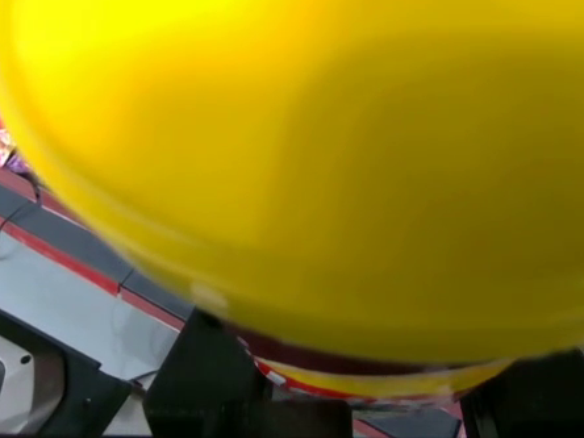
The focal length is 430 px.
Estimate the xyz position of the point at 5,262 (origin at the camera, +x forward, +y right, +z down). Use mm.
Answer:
(1346, -851, 129)

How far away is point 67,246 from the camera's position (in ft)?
3.956

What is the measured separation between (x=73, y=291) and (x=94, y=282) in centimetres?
9.7

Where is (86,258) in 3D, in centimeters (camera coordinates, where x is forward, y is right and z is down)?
(118.8, -54.6, 10.4)

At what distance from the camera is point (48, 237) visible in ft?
4.017

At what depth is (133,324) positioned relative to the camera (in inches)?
46.93

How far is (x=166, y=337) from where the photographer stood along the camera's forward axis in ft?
3.817

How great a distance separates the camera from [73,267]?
122.2 cm

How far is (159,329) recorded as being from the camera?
1.179 meters

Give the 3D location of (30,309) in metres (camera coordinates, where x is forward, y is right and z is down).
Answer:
(1.270, -0.734, 0.255)

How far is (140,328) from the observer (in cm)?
118.4

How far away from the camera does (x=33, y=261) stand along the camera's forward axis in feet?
4.357

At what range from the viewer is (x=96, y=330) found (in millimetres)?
1204
